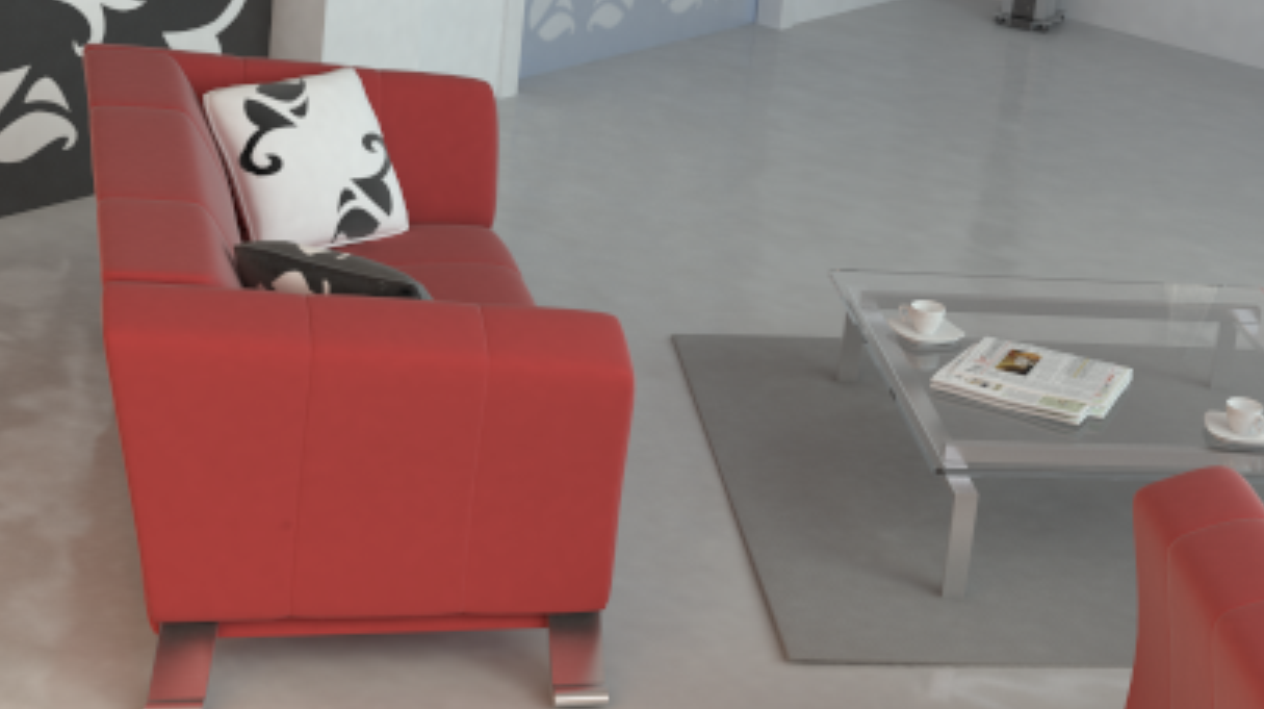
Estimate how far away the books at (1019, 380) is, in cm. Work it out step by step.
Edges: (948, 361), (1120, 400)
Real span ~ 38.1 cm
Span in the image = sqrt((1120 - 948)**2 + (400 - 361)**2) = 176 px
Focal length ~ 2770 px
Depth = focal length * real span / span in the image = 2770 * 38.1 / 176 = 599.6 cm
